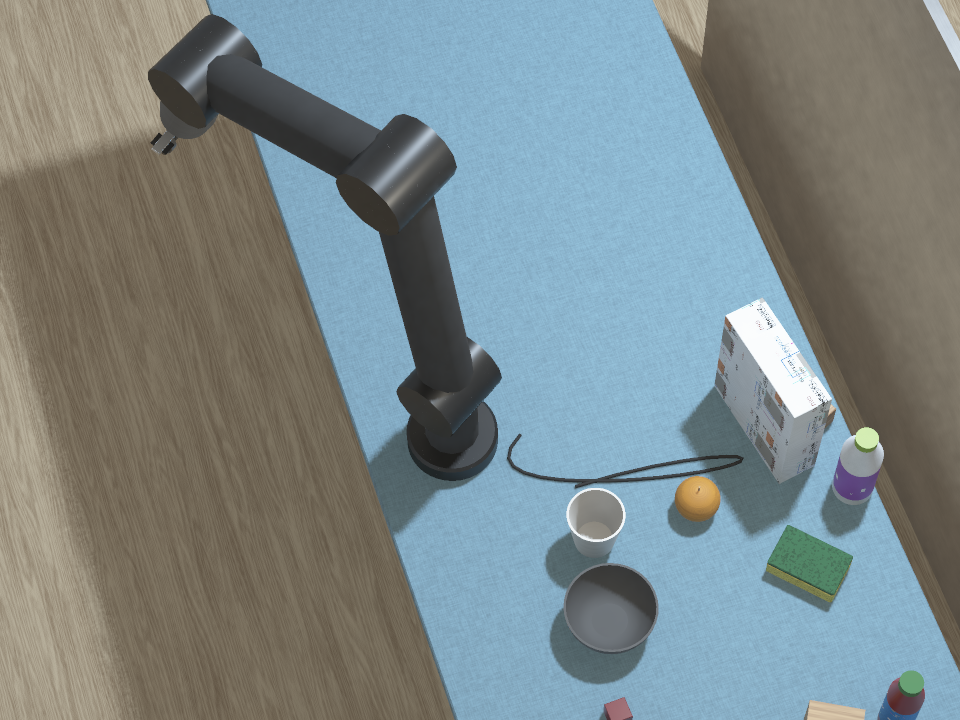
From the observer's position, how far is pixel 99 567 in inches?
157.66

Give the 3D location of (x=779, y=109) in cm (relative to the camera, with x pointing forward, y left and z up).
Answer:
(404.3, -52.0, 43.5)

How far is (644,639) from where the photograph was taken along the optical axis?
2978 mm

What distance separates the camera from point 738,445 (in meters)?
3.16

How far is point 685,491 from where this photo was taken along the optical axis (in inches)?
120.94

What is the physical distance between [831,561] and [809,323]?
47.61 inches

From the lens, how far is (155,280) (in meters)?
4.26

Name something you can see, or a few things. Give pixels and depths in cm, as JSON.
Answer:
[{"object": "box", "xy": [771, 390], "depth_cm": 298.6}, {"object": "sponge", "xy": [809, 563], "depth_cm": 304.5}]

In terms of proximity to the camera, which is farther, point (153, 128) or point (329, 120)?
point (153, 128)

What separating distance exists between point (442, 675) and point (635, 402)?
47.2 cm

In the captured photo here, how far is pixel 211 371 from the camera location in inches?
164.43

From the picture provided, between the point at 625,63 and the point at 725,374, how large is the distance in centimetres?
57.1

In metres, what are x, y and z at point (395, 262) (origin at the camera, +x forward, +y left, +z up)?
(2.734, 0.099, 0.115)

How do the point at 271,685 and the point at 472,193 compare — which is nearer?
the point at 472,193

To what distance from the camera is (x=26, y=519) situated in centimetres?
404.9

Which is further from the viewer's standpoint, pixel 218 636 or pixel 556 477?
pixel 218 636

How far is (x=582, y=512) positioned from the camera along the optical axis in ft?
10.10

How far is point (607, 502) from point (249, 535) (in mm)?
1128
